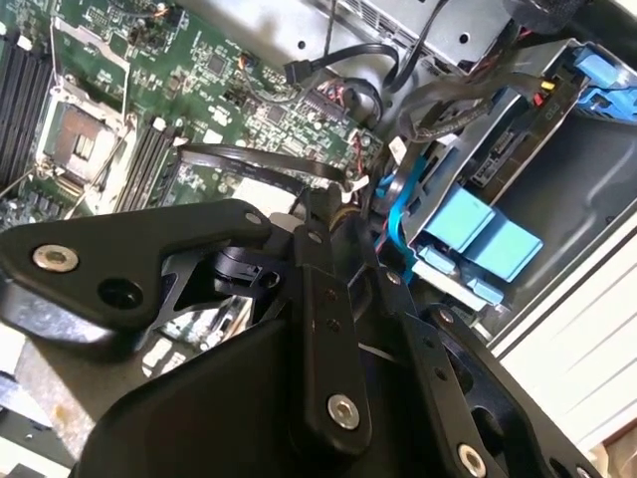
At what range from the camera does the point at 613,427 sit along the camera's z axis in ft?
1.36

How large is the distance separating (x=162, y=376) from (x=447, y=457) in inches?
1.88

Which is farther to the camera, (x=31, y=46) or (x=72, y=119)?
(x=72, y=119)

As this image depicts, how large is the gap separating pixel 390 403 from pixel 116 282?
0.186 feet

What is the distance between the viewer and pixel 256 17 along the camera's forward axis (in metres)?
0.30

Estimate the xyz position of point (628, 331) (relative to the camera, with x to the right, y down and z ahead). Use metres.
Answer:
(0.294, 0.088, 0.368)

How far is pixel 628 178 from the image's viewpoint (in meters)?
0.19

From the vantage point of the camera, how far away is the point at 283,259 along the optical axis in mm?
109

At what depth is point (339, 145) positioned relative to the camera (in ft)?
1.05

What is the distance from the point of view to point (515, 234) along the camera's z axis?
19.1 centimetres

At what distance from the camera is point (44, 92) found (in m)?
0.33

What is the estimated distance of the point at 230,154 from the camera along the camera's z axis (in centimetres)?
19.0

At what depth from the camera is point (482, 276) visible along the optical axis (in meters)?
0.20

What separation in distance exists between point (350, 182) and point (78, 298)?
19.4 centimetres

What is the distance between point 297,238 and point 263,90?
232 millimetres

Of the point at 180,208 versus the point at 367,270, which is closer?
the point at 180,208

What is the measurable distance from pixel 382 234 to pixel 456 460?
0.20 m

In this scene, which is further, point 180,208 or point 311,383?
point 180,208

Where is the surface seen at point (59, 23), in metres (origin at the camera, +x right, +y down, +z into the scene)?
(-0.183, -0.153, 0.277)

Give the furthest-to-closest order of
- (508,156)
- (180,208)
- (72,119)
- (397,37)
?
(72,119) > (397,37) > (508,156) > (180,208)

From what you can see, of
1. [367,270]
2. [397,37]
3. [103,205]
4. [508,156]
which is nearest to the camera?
[367,270]

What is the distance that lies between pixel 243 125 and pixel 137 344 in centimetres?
27.8

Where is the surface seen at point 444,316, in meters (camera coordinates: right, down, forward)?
(0.037, 0.023, 0.114)
